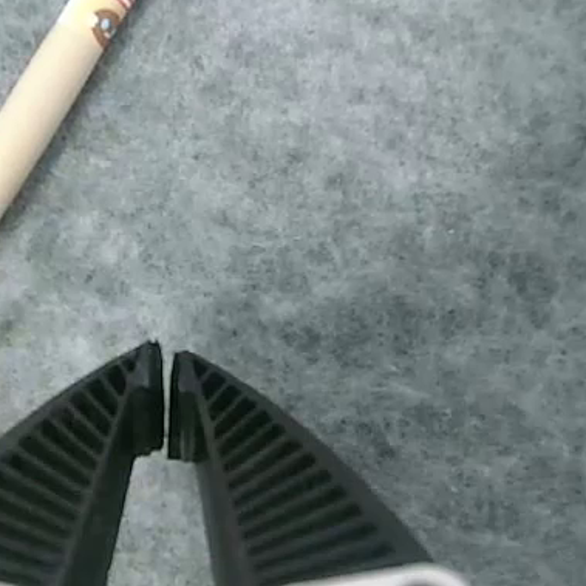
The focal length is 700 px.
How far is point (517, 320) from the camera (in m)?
0.142
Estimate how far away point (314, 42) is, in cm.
14.7
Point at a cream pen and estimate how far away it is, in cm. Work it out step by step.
Location: (42, 99)
Endpoints: (15, 83), (66, 115)
Span in pixels = sqrt((66 - 15)^2 + (115 - 83)^2) = 60 px
True span ≈ 1.2 cm
Depth = focal length * true span / span in pixels = 700 * 1.2 / 60 = 14.0 cm
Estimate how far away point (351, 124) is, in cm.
14.6
